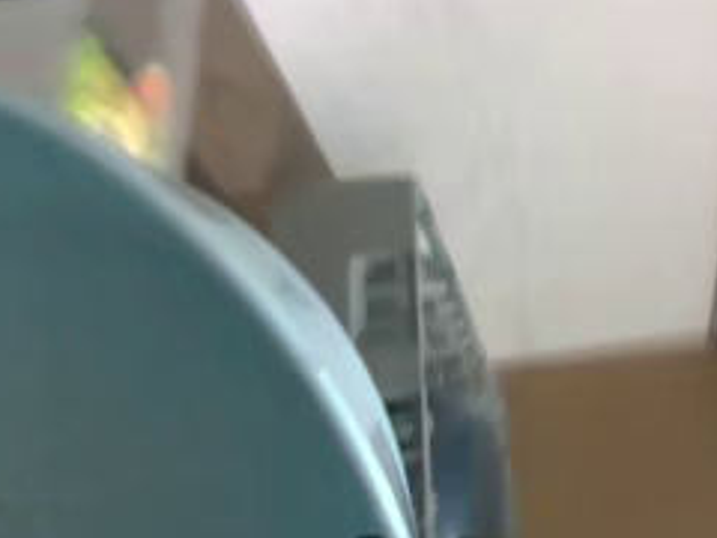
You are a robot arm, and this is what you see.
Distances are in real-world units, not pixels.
The spot at (258,180) and the spot at (637,159) sit about 0.383 meters from each other.
Measured in 3D, the distance from the spot at (22,333) to the spot at (55,393) is 0.010 meters.
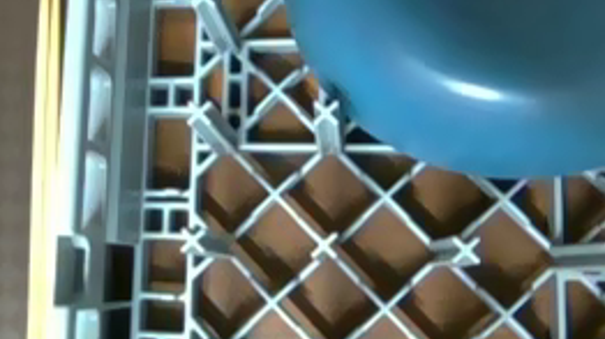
The spot at (271,287) and the spot at (502,215) sit about 0.116 meters from each other.
Measured in 3D, the distance from the spot at (206,118) to the spot at (294,270) is 0.101 meters.
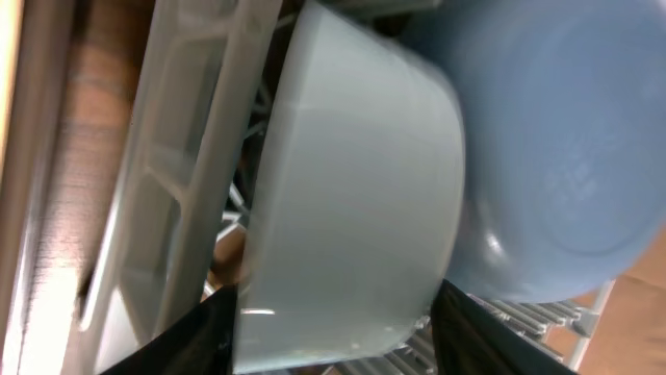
The spot at (372,156) and the spot at (291,101) sit about 0.021 meters from each other.
Measured in 3D, the distance from the spot at (405,146) to the spot at (441,41) is 0.049 meters.
